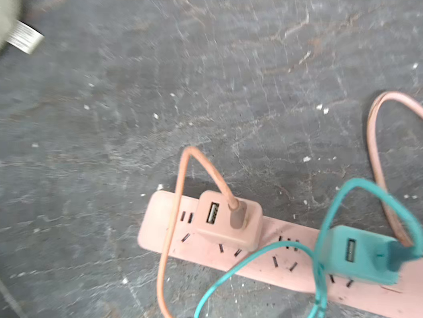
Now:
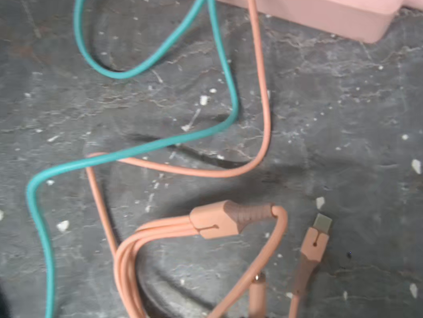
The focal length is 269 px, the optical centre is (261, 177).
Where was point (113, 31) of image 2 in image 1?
[217, 312]
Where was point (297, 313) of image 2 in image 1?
out of view
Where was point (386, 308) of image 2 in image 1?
out of view
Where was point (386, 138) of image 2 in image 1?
out of view
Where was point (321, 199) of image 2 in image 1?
out of view
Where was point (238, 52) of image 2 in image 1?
out of view
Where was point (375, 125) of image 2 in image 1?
out of view
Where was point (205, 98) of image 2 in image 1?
out of view
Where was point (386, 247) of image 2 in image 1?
out of view
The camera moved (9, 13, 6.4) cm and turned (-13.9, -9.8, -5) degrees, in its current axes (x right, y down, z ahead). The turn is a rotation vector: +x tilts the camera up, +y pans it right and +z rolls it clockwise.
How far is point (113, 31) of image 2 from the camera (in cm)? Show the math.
In image 1: (217, 312)
Lens distortion: small, but non-square pixels can throw off triangulation
Depth by eye ~ 16.8 cm
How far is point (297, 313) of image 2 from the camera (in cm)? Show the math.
In image 1: out of view, so can't triangulate
Depth by eye ~ 13.9 cm
